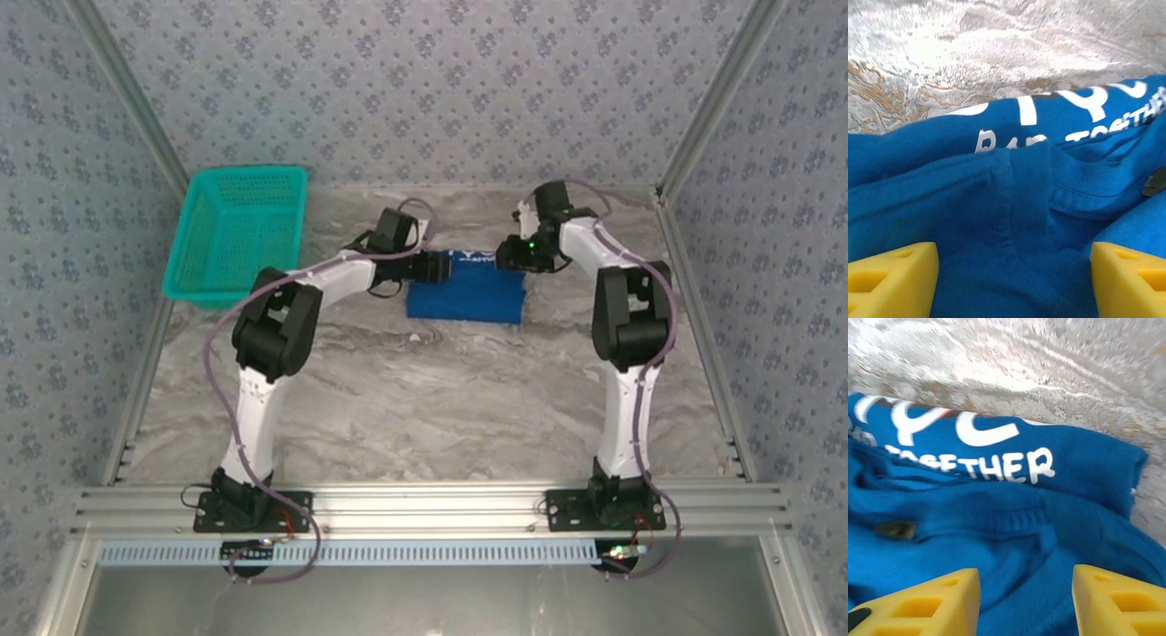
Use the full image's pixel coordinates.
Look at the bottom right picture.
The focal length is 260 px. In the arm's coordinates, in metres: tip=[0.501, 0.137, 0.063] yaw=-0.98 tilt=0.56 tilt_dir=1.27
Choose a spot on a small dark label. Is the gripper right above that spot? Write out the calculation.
Small dark label: pixel (894, 529)
Going straight down, the gripper lands at: (1037, 566)
Error right in the image ≈ -0.070 m
Error up in the image ≈ 0.012 m
Image right, in the arm's axes = (cos(yaw), sin(yaw)) = (cos(-0.98), sin(-0.98)) = (0.557, -0.830)
Image up, in the arm's axes = (-sin(yaw), cos(yaw)) = (0.830, 0.557)
Move = error right × image right + error up × image up = -0.070 × (0.557, -0.830) + 0.012 × (0.830, 0.557) = (-0.029, 0.065) m
New position = tip + move = (0.501, 0.137) + (-0.029, 0.065) = (0.472, 0.202) m
Distance to move = √((-0.029)² + 0.065²) = 0.071 m
Lined up (within 0.02 m)? 0.071 ≥ 0.02, so no
